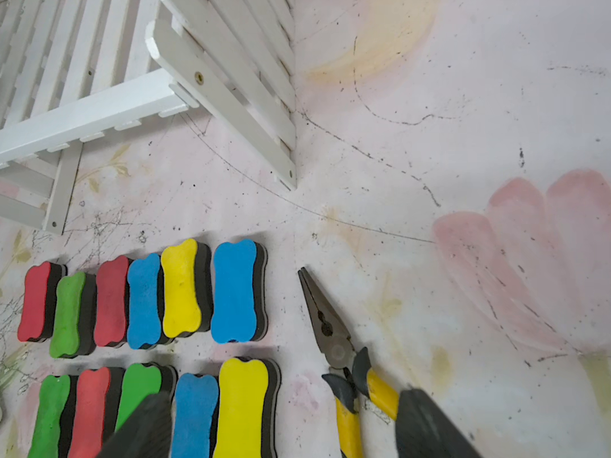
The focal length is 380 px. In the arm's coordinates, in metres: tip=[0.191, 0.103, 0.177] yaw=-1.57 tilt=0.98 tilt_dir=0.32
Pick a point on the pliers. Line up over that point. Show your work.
Pliers: at (350, 377)
Where the gripper would land: (398, 398)
Gap right in the image: about -0.026 m
Gap up in the image: about 0.011 m
Image right, in the arm's axes = (cos(yaw), sin(yaw)) = (cos(-1.57), sin(-1.57)) = (0.001, -1.000)
Image up, in the arm's axes = (-sin(yaw), cos(yaw)) = (1.000, 0.001)
Move = gap right * image right + gap up * image up = -0.026 * (0.001, -1.000) + 0.011 * (1.000, 0.001) = (0.011, 0.026) m
Goal = tip + move = (0.191, 0.103) + (0.011, 0.026) = (0.202, 0.129) m
Distance to move = sqrt(0.011^2 + 0.026^2) = 0.028 m
Lined up before moving (within 0.02 m)? 0.028 >= 0.02, so no
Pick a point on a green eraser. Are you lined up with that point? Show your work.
Green eraser: at (74, 316)
Where the gripper would land: (398, 398)
Gap right in the image: about -0.281 m
Gap up in the image: about 0.059 m
Image right, in the arm's axes = (cos(yaw), sin(yaw)) = (cos(-1.57), sin(-1.57)) = (0.001, -1.000)
Image up, in the arm's axes = (-sin(yaw), cos(yaw)) = (1.000, 0.001)
Move = gap right * image right + gap up * image up = -0.281 * (0.001, -1.000) + 0.059 * (1.000, 0.001) = (0.059, 0.281) m
Goal = tip + move = (0.191, 0.103) + (0.059, 0.281) = (0.250, 0.384) m
Distance to move = sqrt(0.059^2 + 0.281^2) = 0.287 m
Lined up (within 0.02 m)? 0.287 >= 0.02, so no
